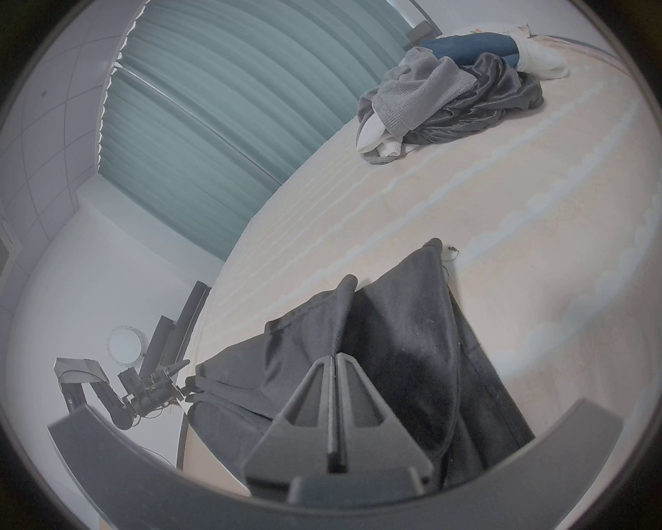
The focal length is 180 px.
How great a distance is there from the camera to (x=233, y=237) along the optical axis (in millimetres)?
2140

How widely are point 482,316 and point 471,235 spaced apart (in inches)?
2.53

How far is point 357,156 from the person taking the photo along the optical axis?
39.9cm

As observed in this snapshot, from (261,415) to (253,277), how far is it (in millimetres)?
370

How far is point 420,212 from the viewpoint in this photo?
168mm

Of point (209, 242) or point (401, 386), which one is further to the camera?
point (209, 242)

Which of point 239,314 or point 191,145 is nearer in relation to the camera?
point 239,314

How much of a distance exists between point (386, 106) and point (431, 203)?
0.154 m

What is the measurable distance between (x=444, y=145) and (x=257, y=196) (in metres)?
1.828

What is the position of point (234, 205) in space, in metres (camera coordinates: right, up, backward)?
(-1.052, 0.654, -1.766)

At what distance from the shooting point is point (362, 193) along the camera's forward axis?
0.900 ft

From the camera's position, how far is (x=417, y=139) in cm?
21.7

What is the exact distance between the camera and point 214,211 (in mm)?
1821

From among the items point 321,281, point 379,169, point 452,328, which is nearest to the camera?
point 452,328

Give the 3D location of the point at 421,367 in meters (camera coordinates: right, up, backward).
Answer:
(0.054, -0.060, -0.090)

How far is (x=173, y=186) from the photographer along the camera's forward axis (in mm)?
1527

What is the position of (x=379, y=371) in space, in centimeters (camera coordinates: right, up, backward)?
(3.2, -7.1, -10.6)

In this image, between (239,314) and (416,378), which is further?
(239,314)

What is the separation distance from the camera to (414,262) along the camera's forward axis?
0.126 metres

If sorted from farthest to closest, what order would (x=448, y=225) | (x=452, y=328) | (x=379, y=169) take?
(x=379, y=169)
(x=448, y=225)
(x=452, y=328)

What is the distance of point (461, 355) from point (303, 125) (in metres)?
1.635

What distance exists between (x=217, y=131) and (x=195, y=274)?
182.0cm

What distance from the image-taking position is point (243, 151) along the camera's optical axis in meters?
1.338
